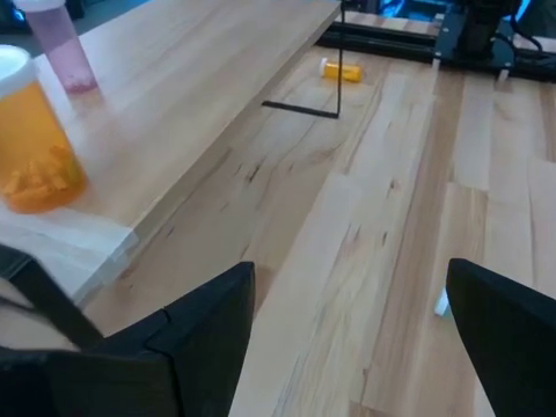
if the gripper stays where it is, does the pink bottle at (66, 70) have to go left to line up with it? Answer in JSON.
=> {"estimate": false}
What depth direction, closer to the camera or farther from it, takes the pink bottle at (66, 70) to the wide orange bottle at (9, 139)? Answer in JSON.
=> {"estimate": "closer"}
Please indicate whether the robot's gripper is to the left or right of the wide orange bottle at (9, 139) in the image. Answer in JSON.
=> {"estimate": "right"}
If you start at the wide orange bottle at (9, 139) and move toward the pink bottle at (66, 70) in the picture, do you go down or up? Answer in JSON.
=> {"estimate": "up"}
